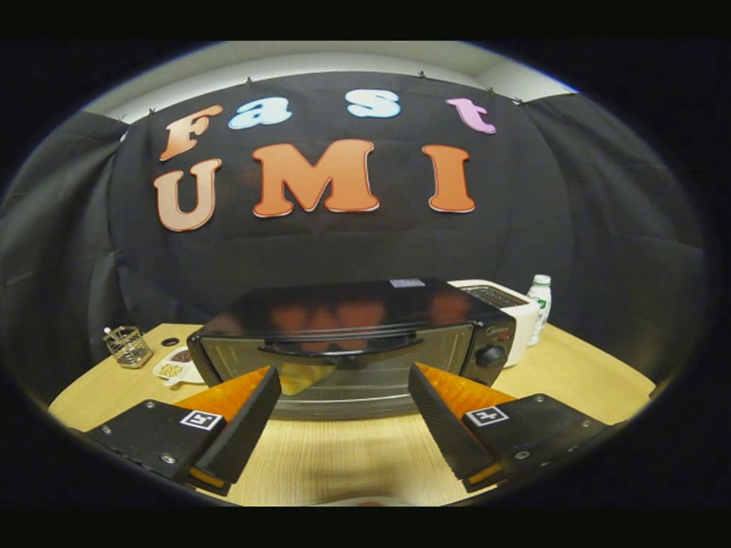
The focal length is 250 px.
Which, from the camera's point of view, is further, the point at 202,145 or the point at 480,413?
the point at 202,145

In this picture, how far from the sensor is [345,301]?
0.363m

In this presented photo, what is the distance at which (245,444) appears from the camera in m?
0.073

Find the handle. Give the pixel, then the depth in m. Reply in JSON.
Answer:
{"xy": [341, 348], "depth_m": 0.226}

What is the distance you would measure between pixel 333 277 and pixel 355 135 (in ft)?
1.907

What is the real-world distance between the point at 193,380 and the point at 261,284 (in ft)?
1.655

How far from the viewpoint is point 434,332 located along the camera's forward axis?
9.84 inches

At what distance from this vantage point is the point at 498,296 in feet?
1.538

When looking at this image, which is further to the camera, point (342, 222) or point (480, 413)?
point (342, 222)

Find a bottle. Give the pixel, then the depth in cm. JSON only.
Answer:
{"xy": [544, 299], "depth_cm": 43.6}

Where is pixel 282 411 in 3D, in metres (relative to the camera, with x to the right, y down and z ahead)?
(-0.112, 0.221, 0.285)

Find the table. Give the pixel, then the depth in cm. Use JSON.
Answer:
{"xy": [337, 464], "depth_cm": 21.6}

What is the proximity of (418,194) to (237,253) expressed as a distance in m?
0.672

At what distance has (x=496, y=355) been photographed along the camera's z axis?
0.244m

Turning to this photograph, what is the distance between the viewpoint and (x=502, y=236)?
0.840 meters

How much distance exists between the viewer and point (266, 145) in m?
0.722

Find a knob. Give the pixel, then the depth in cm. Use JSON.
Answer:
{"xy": [491, 354], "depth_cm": 24.6}

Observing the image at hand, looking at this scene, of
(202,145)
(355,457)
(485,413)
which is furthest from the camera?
(202,145)

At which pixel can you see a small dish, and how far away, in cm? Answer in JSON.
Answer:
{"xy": [177, 365], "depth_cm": 40.6}

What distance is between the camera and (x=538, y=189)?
779 mm

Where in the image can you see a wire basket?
[128,346]

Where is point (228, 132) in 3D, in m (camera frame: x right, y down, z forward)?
(-0.499, -0.634, 0.692)

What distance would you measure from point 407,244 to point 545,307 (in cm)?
50.5
